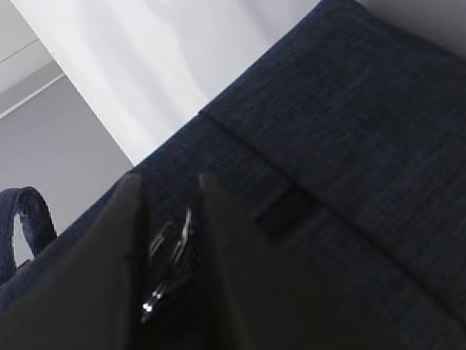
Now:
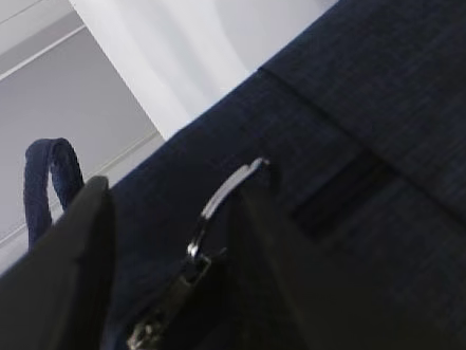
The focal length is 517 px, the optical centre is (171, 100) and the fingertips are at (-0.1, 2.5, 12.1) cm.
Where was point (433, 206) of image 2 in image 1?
[354, 234]
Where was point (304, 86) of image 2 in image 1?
[238, 126]
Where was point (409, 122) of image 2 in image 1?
[332, 156]
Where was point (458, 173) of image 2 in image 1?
[376, 202]
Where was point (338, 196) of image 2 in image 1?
[269, 228]
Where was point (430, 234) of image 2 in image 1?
[352, 261]
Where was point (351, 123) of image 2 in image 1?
[280, 159]
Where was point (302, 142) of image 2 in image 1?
[237, 179]
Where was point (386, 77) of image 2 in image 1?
[312, 115]
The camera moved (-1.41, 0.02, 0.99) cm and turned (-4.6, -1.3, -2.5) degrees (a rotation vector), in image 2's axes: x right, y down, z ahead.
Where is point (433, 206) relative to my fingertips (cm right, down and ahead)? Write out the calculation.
Match in image 1: (354, 234)
Lens distortion: small
Corrected for the turn = (354, 234) rotated by (4.6, 1.3, 2.5) degrees = (359, 199)
Shift in x = 359 − 433 = -74 px
Pixels from centre = 359 − 171 = 188 px
Depth = (focal length × move right − pixels from centre × move ahead) ÷ shift = (517 × (-1.41) − 188 × 0.99) ÷ (-74) = (-728.97 − 186.12) ÷ (-74) = -915.09 ÷ (-74) = 12.4 cm
Right of the camera = (x − centre x) × depth ÷ focal length = (433 − 171) × 12.4 ÷ 517 = 6.3 cm
Down from the camera = (y − centre y) × depth ÷ focal length = (206 − 100) × 12.4 ÷ 517 = 2.5 cm
From the fingertips = (right, down, depth) − fingertips = (6.3, 2.5, 12.4) − (-0.1, 2.5, 12.1) = (6.4, 0.0, 0.3) cm
Between the fingers? no
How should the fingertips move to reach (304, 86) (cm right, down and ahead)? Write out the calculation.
Match in image 1: (238, 126)
Lens distortion: small
Corrected for the turn = (238, 126) rotated by (4.6, 1.3, 2.5) degrees = (250, 88)
Shift in x = 250 − 304 = -54 px
Pixels from centre = 250 − 171 = 79 px
Depth = (focal length × move right − pixels from centre × move ahead) ÷ shift = (517 × (-1.41) − 79 × 0.99) ÷ (-54) = (-728.97 − 78.21) ÷ (-54) = -807.18 ÷ (-54) = 14.9 cm
Right of the camera = (x − centre x) × depth ÷ focal length = (304 − 171) × 14.9 ÷ 517 = 3.8 cm
Down from the camera = (y − centre y) × depth ÷ focal length = (86 − 100) × 14.9 ÷ 517 = -0.4 cm
From the fingertips = (right, down, depth) − fingertips = (3.8, -0.4, 14.9) − (-0.1, 2.5, 12.1) = (3.9, -2.9, 2.8) cm
Between the fingers? no
